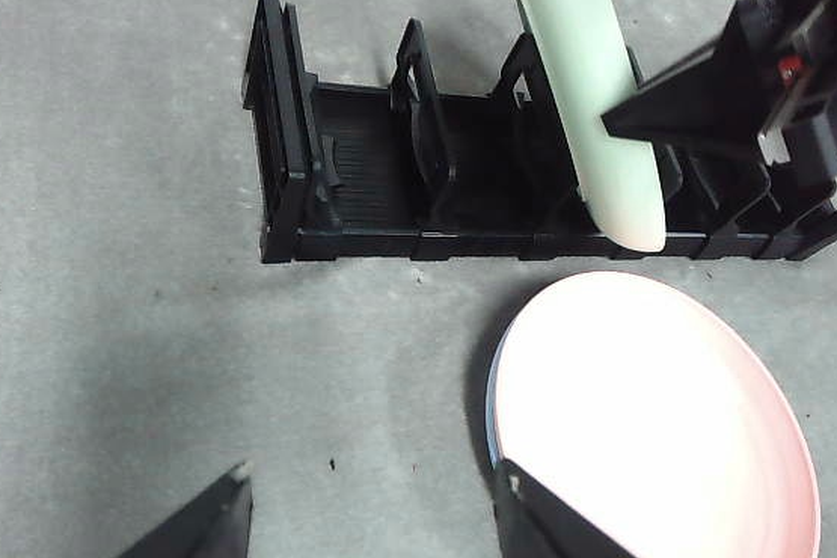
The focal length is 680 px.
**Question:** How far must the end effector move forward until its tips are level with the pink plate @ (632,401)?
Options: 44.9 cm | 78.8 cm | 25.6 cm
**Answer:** 25.6 cm

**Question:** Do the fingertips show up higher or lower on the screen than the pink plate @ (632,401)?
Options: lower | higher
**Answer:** lower

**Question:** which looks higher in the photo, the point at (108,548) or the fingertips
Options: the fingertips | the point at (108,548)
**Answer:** the fingertips

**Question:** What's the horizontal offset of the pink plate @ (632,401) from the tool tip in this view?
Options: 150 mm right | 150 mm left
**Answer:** 150 mm right

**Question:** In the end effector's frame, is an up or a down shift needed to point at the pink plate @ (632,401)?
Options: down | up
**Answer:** down

